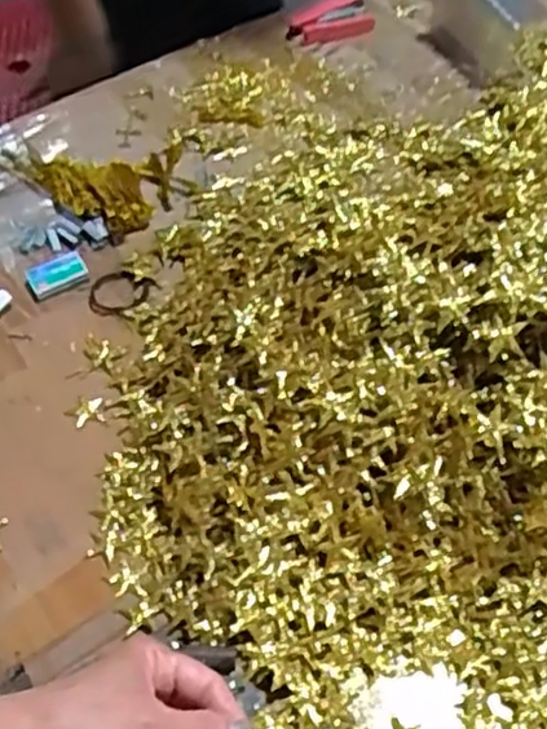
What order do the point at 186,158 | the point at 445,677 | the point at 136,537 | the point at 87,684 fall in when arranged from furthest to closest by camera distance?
the point at 186,158
the point at 136,537
the point at 445,677
the point at 87,684

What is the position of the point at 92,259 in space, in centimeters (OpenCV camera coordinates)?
(-17.2, -9.7, 82.9)

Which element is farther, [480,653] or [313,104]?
[313,104]

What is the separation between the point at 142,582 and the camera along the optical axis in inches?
24.92

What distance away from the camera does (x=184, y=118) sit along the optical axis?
3.119 ft

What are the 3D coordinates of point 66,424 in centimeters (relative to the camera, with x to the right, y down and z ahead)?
(-17.5, 5.2, 72.5)

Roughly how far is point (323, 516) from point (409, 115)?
54.0 cm

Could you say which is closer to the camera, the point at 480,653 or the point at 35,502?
the point at 480,653

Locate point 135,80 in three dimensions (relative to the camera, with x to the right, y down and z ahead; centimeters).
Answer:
(-15.2, -30.8, 98.4)

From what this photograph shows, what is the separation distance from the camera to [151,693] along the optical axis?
39.7cm

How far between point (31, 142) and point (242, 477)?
0.499 metres

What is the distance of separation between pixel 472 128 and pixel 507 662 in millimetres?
573

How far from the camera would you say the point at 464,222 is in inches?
24.83

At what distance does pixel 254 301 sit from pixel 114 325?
0.577 ft

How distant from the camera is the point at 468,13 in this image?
3.156ft

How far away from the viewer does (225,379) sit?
0.649 meters

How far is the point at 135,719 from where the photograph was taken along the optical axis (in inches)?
14.78

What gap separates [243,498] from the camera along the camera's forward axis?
61.7 centimetres

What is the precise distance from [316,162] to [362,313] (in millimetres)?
328

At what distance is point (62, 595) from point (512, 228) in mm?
426

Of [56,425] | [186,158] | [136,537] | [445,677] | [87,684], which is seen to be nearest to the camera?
[87,684]

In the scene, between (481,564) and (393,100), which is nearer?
(481,564)

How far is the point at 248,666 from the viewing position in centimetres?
57.8
